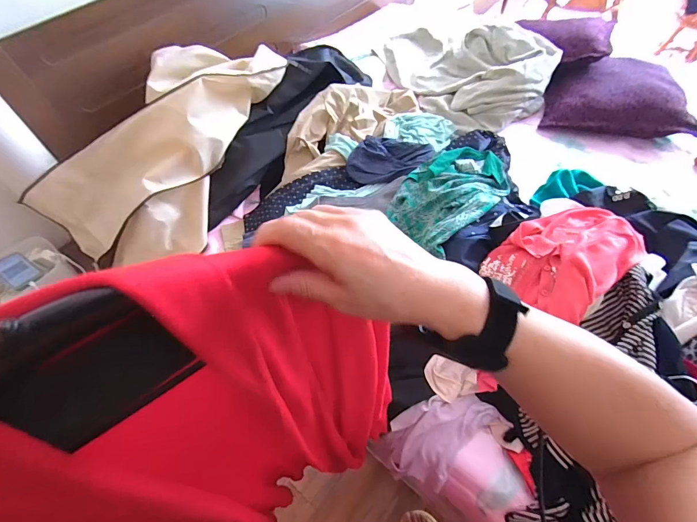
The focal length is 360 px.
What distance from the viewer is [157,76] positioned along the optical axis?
1050 millimetres

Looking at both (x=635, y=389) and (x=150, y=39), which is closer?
(x=635, y=389)

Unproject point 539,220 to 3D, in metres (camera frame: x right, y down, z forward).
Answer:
(0.431, -0.092, 0.810)

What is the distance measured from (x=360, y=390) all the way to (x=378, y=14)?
1645mm

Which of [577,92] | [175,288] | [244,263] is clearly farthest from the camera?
[577,92]

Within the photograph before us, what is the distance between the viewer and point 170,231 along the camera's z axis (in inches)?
41.62

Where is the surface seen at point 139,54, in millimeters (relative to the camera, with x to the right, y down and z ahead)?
(-665, -657, 1156)

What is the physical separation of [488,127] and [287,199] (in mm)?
701

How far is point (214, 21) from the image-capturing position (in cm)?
122.6

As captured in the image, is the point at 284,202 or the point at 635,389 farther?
the point at 284,202

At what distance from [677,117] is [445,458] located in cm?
116.1

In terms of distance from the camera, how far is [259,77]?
1.09m

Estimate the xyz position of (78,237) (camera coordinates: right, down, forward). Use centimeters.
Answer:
(-79.8, -6.9, 107.8)

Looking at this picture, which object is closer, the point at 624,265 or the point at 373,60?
the point at 624,265

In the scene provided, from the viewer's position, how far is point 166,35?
117.9 centimetres

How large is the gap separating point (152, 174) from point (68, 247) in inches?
18.35

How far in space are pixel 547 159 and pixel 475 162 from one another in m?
0.30

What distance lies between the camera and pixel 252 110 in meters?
1.18

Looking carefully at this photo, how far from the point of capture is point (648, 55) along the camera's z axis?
6.562ft

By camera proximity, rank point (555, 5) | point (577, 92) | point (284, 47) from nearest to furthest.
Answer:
point (577, 92) < point (284, 47) < point (555, 5)

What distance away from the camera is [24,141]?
3.083 ft

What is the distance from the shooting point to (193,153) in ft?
3.43

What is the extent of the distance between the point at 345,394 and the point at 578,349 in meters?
0.33
